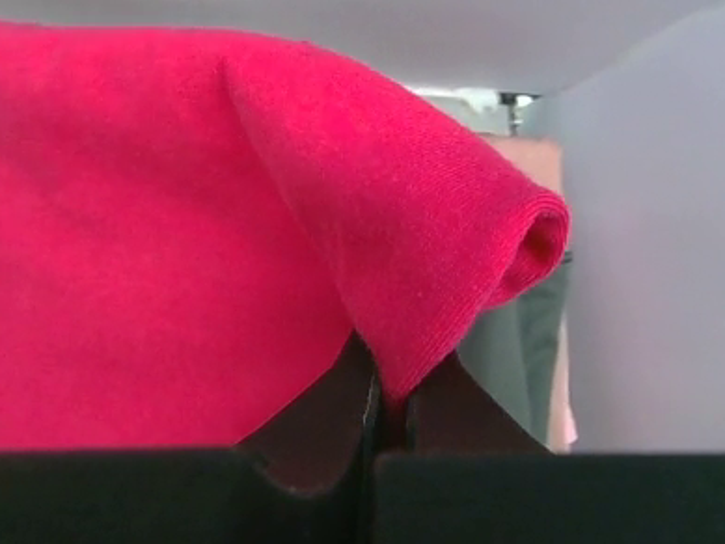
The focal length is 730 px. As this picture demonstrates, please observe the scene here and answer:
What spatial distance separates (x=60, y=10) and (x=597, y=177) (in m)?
0.28

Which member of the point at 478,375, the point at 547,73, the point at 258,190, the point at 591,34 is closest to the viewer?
the point at 258,190

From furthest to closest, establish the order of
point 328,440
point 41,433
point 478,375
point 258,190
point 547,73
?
point 547,73 → point 478,375 → point 41,433 → point 258,190 → point 328,440

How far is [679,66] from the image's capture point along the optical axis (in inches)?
13.60

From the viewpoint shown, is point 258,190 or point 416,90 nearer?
point 258,190

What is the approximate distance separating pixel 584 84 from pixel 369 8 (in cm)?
16.1

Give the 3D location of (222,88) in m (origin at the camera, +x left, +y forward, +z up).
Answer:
(0.029, 0.154, 0.039)

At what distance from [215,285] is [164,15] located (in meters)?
0.19

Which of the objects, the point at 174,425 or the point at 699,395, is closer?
the point at 174,425

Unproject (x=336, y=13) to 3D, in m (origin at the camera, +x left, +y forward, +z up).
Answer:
(0.012, 0.322, 0.115)

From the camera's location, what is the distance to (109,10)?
31.2cm

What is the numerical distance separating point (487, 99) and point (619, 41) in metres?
0.10

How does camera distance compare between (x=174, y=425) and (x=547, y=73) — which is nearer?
(x=174, y=425)

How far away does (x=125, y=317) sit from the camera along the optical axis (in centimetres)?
18.1

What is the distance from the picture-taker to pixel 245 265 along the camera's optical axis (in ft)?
0.56

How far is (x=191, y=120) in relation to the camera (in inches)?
6.31

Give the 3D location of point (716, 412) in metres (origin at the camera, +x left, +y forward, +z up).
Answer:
(-0.167, 0.333, -0.067)

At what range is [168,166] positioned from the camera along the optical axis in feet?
0.55

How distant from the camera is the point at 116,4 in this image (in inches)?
12.06

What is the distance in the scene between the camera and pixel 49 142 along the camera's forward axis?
7.18 inches

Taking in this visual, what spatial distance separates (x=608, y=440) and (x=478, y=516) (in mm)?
401

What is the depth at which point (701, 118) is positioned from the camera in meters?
0.33

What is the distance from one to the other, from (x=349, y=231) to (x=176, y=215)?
70 millimetres
